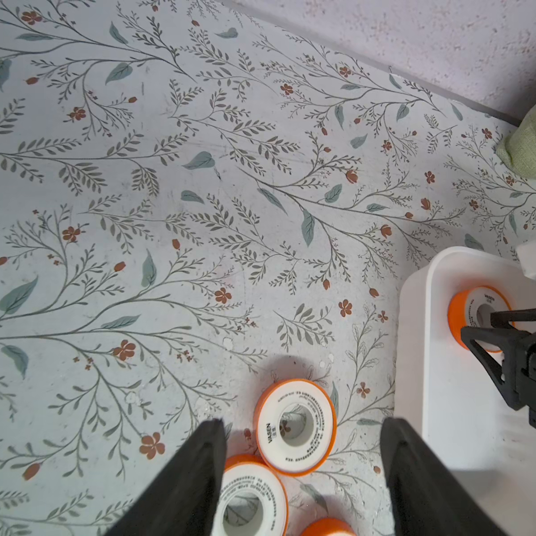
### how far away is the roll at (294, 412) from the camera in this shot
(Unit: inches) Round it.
11 in

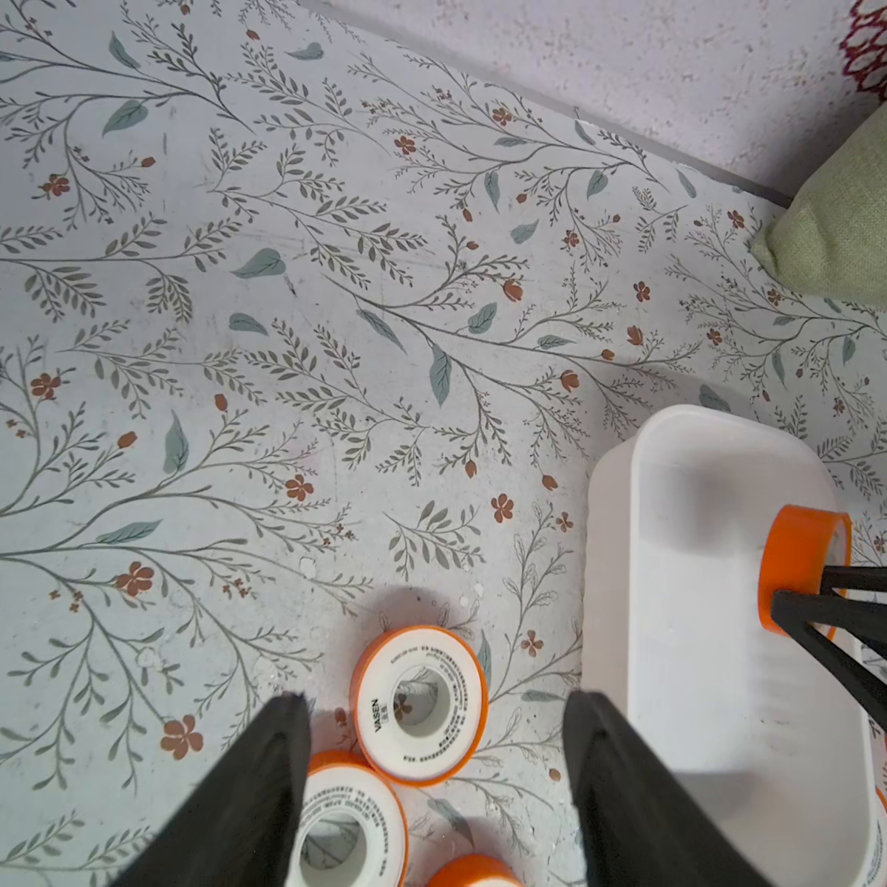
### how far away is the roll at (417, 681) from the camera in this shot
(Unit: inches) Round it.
10 in

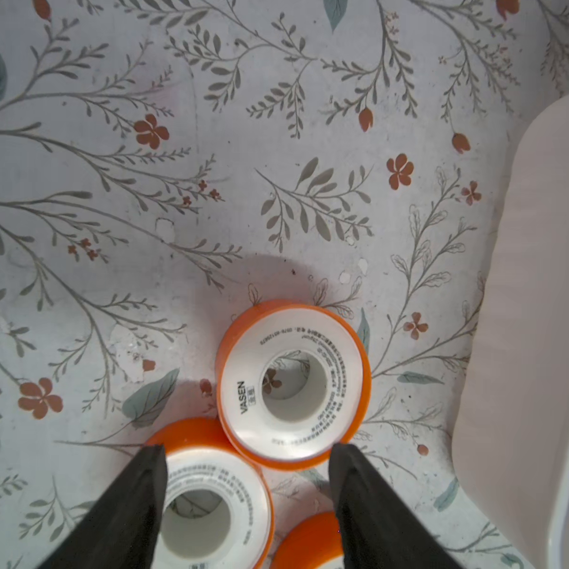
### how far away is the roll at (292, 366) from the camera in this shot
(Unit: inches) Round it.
6 in

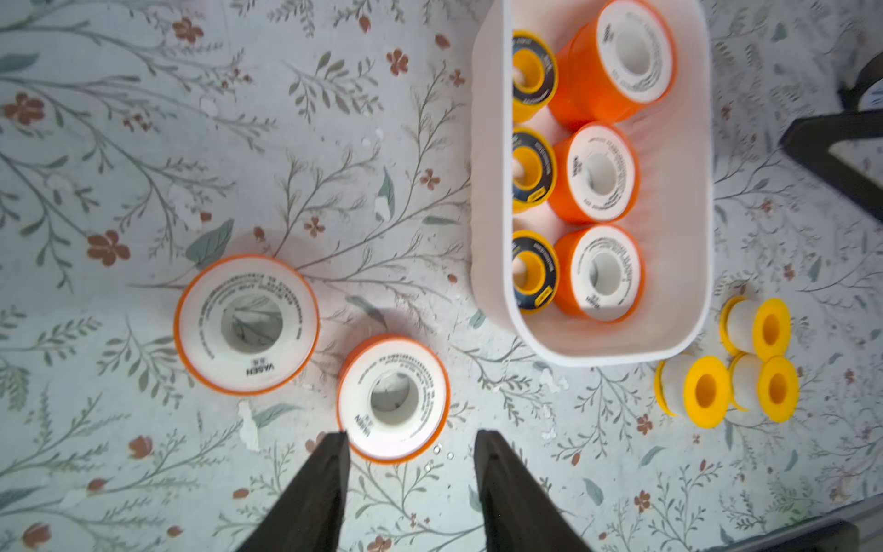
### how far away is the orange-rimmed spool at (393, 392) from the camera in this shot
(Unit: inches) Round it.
8 in

